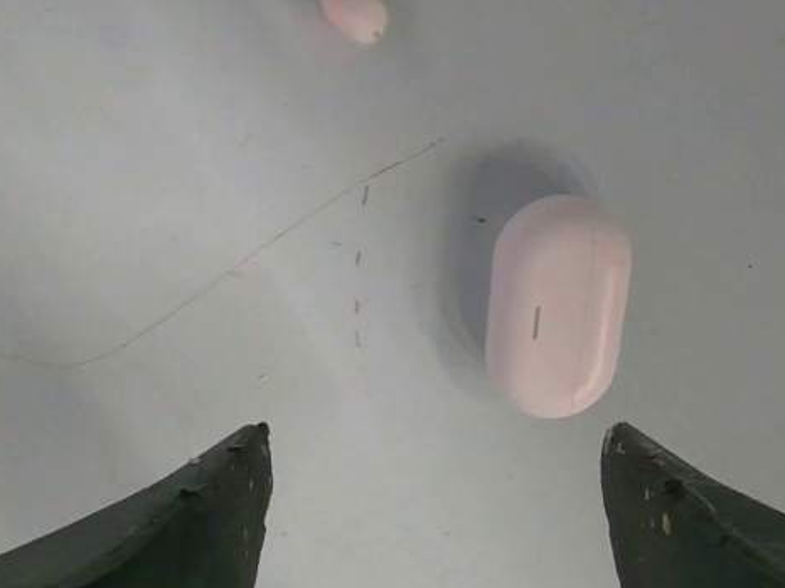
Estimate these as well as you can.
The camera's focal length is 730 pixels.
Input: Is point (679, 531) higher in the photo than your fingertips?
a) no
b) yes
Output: a
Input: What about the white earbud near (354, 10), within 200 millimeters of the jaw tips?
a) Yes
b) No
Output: a
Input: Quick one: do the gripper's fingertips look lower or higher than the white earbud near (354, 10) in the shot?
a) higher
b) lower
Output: b
